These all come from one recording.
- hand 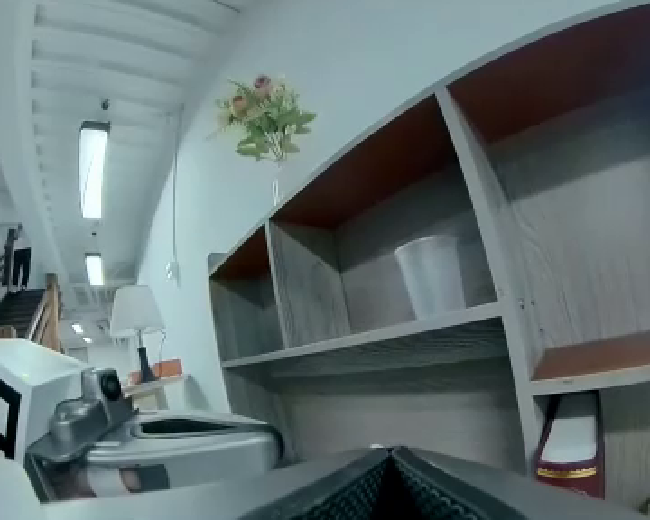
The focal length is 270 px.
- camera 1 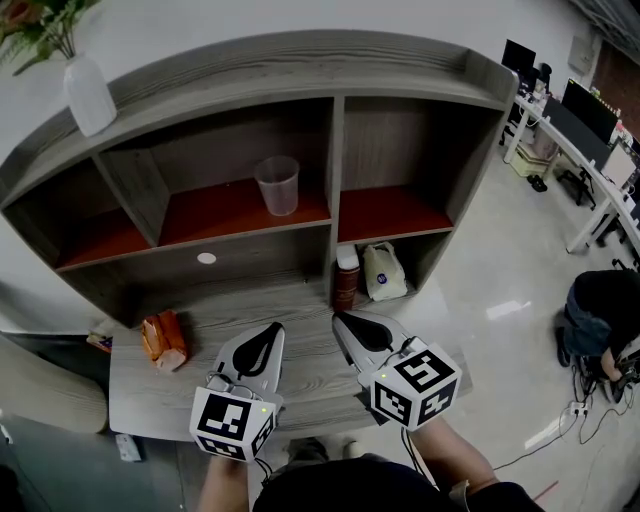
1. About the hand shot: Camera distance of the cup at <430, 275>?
0.25 m
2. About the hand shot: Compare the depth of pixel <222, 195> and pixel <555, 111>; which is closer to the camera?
Pixel <555, 111>
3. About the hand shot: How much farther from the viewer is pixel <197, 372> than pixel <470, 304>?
0.95 m
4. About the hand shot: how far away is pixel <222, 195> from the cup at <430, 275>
0.97 m
